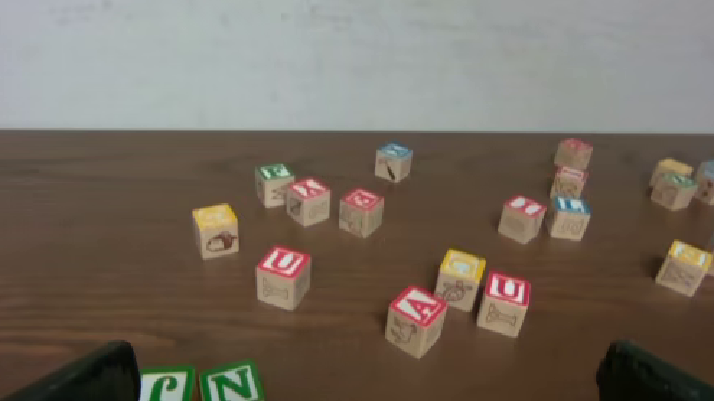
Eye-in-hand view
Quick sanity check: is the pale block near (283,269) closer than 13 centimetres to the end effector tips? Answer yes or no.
No

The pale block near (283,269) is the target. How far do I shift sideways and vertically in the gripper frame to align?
Left 5.7 centimetres and down 11.4 centimetres

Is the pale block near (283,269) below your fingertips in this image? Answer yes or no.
No

